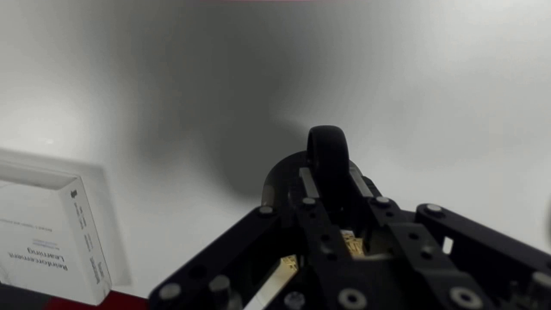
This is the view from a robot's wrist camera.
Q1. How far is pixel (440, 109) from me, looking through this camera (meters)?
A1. 0.269

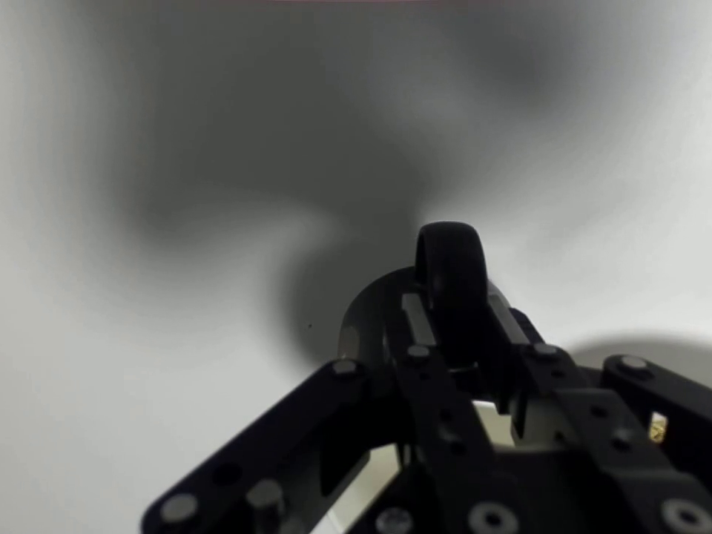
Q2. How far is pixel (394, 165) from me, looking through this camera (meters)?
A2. 0.229

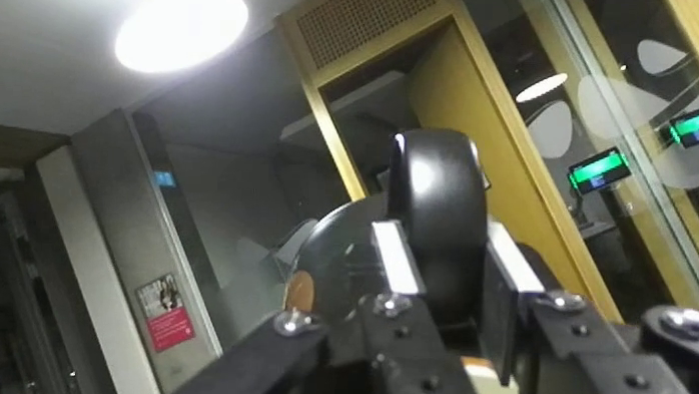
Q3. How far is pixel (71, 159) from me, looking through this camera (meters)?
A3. 4.547

